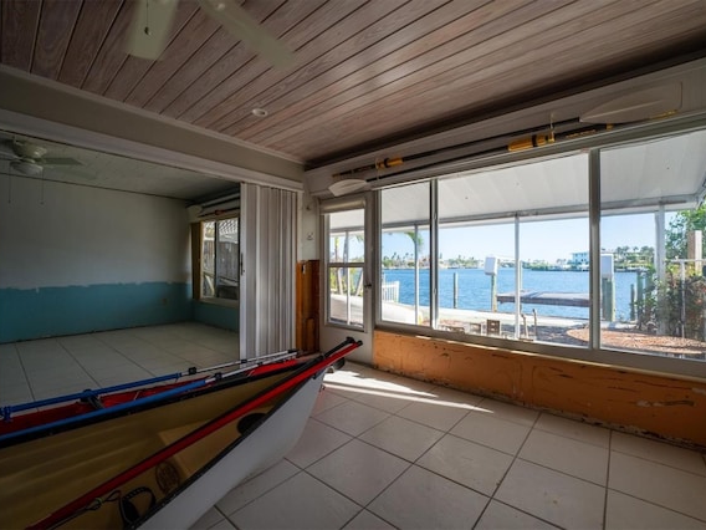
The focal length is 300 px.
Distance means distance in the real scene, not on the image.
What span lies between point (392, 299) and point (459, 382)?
47.9 inches

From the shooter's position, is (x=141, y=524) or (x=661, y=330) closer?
(x=141, y=524)

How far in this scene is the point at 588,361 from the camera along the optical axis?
7.31 feet

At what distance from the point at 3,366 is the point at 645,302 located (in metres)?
6.53

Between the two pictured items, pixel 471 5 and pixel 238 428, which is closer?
pixel 471 5

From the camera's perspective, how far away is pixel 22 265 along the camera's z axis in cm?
500

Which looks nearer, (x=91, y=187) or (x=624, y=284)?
(x=624, y=284)

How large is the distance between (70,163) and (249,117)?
269 cm

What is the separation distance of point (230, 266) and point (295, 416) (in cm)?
499

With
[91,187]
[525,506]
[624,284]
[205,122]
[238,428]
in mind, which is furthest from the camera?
[91,187]

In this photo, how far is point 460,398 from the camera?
2.69m

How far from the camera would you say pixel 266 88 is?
7.64ft

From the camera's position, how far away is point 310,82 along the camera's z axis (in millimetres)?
2234

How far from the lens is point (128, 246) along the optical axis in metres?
5.90

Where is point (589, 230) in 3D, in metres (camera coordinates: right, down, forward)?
(1.91, -0.27, 2.31)

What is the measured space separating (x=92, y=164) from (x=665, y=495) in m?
6.65

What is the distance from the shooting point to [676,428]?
188 cm

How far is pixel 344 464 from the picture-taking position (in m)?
1.82

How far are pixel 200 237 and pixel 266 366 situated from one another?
5.00m

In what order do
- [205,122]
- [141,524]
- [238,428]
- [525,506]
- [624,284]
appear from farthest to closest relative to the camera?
[205,122]
[624,284]
[238,428]
[525,506]
[141,524]

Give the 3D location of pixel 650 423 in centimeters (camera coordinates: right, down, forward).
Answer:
(205, 109, 196)

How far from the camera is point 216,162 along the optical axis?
317cm

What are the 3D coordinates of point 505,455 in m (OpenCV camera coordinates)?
(0.97, 1.21, 1.84)
